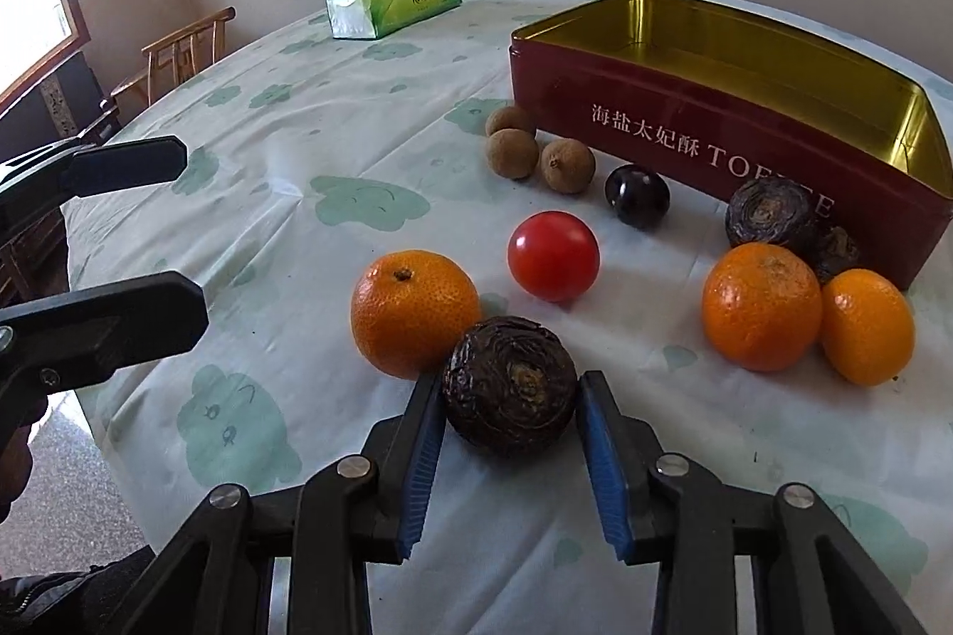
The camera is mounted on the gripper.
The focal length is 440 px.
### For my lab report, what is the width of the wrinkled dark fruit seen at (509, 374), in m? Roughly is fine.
It measures about 0.04 m.

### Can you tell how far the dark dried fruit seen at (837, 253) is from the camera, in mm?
I'd estimate 132 mm.

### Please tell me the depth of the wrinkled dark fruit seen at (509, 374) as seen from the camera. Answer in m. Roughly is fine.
About 0.11 m.

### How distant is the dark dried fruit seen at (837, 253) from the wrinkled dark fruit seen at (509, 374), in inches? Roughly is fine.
roughly 5 in

